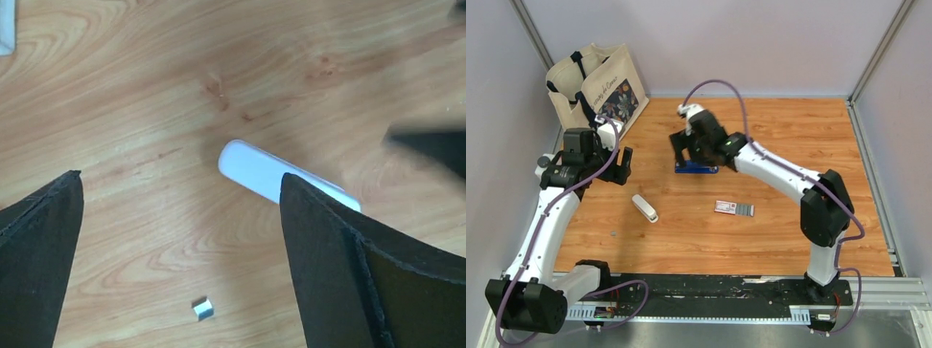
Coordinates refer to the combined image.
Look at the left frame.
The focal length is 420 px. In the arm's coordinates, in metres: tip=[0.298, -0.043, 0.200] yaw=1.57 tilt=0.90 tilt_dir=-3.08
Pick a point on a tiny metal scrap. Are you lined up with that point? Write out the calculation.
Tiny metal scrap: pixel (204, 310)
Spot straight below the gripper: (199, 154)
Offset right in the picture ≈ 0.005 m
Offset up in the picture ≈ -0.130 m
Picture right, in the arm's axes = (cos(yaw), sin(yaw)) = (cos(1.57), sin(1.57)) = (0.001, 1.000)
Picture up, in the arm's axes = (-sin(yaw), cos(yaw)) = (-1.000, 0.001)
Move = offset right · picture right + offset up · picture up = 0.005 · (0.001, 1.000) + (-0.130) · (-1.000, 0.001) = (0.130, 0.005) m
Goal = tip + move = (0.298, -0.043) + (0.130, 0.005) = (0.428, -0.038) m
Distance to move = √(0.130² + 0.005²) = 0.130 m
Lined up (within 0.02 m)? 0.130 ≥ 0.02, so no
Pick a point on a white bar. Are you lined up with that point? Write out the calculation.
White bar: pixel (254, 169)
Spot straight below the gripper: (199, 154)
Offset right in the picture ≈ 0.041 m
Offset up in the picture ≈ -0.007 m
Picture right, in the arm's axes = (cos(yaw), sin(yaw)) = (cos(1.57), sin(1.57)) = (0.001, 1.000)
Picture up, in the arm's axes = (-sin(yaw), cos(yaw)) = (-1.000, 0.001)
Move = offset right · picture right + offset up · picture up = 0.041 · (0.001, 1.000) + (-0.007) · (-1.000, 0.001) = (0.007, 0.041) m
Goal = tip + move = (0.298, -0.043) + (0.007, 0.041) = (0.305, -0.002) m
Distance to move = √(0.007² + 0.041²) = 0.042 m
Lined up (within 0.02 m)? 0.042 ≥ 0.02, so no
